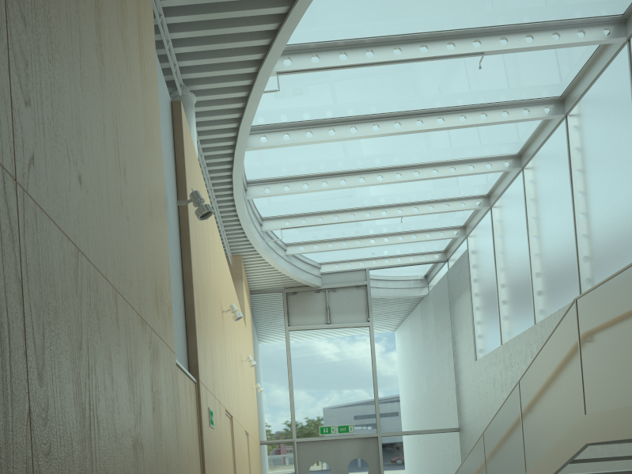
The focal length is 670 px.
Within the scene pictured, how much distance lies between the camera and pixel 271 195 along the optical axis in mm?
11377

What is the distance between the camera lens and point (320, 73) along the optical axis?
8.74 m

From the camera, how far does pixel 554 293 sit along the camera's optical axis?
1019cm

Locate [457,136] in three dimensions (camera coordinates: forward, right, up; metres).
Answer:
(10.85, 2.10, 1.41)

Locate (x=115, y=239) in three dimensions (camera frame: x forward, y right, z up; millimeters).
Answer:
(2719, -762, -18)

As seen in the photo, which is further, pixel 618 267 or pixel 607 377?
pixel 618 267

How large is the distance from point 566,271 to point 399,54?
3739 millimetres

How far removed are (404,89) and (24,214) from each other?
7.98 metres

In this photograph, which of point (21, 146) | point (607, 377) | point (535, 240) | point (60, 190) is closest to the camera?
point (21, 146)

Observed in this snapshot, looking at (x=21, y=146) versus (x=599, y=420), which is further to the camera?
(x=599, y=420)

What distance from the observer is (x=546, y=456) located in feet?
20.4

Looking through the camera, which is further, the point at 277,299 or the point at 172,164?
the point at 277,299

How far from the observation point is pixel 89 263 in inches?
90.0

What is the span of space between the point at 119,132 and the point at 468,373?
12630mm

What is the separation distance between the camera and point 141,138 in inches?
142

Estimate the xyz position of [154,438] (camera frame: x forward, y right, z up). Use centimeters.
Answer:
(295, -74, -88)

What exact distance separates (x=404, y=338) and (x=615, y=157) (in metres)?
8.14

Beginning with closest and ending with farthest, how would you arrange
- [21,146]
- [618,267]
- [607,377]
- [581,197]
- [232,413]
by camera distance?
[21,146]
[607,377]
[232,413]
[618,267]
[581,197]

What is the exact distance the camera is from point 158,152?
410 cm

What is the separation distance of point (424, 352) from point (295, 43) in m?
9.35

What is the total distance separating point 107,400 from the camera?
2.25 meters

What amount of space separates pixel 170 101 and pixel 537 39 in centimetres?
475

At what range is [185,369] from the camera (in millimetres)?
4321
